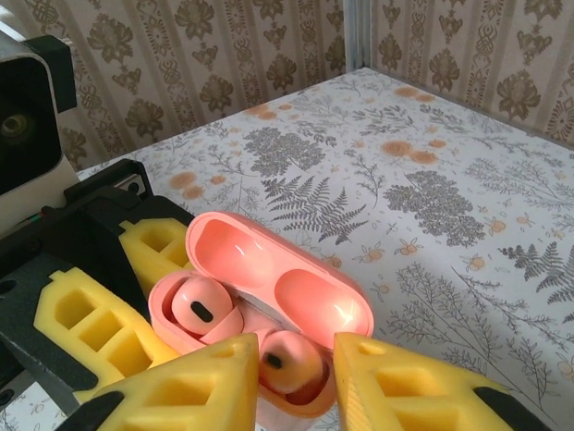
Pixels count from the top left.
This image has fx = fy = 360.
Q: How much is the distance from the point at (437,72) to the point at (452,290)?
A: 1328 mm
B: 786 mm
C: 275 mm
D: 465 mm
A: D
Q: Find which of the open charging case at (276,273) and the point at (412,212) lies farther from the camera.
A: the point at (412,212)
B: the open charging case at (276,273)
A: A
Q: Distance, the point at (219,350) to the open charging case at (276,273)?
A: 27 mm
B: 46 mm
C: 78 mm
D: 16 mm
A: A
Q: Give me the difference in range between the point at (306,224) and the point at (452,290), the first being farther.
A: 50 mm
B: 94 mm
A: B
